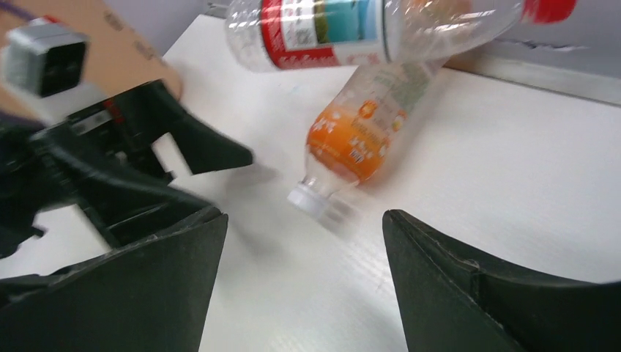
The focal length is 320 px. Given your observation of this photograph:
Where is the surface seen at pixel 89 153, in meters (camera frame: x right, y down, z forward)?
(-0.151, -0.015, 0.217)

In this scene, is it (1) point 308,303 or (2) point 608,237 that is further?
(1) point 308,303

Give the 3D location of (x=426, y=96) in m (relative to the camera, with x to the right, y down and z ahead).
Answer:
(0.107, -0.071, 0.285)

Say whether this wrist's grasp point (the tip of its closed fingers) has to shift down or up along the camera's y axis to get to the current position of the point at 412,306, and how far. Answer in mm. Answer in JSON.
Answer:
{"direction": "down", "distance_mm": 27}

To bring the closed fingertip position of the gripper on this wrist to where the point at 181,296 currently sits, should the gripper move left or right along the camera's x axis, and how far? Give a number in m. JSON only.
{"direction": "left", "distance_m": 0.038}

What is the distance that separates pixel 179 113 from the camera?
0.306m

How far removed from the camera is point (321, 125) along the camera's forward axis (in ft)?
0.812

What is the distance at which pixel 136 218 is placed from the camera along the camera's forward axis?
230 mm

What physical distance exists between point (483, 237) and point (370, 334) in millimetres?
101

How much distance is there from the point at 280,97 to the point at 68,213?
44.2 cm

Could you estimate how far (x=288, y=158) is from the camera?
1.102ft

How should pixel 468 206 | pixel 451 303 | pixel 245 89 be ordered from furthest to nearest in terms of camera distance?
pixel 245 89, pixel 468 206, pixel 451 303

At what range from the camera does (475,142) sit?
24.3cm

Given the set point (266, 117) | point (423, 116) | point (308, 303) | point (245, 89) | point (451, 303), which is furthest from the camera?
point (245, 89)

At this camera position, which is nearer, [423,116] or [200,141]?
[423,116]

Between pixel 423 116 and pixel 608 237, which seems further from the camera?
pixel 423 116

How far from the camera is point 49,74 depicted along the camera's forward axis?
0.727 feet

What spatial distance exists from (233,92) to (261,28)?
0.236 metres

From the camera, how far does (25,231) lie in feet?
0.944

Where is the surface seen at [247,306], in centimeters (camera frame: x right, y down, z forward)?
(-5.3, 11.6, 27.6)

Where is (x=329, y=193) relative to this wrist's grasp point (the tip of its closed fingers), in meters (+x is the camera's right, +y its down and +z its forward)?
(0.019, -0.003, 0.106)

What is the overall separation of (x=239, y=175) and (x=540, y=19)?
29.7 cm

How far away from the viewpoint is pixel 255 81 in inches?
17.32

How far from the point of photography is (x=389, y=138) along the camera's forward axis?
0.808ft

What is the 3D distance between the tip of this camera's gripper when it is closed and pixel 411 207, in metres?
0.126

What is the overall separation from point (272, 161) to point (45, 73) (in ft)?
0.660

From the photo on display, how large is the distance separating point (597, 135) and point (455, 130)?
0.087 metres
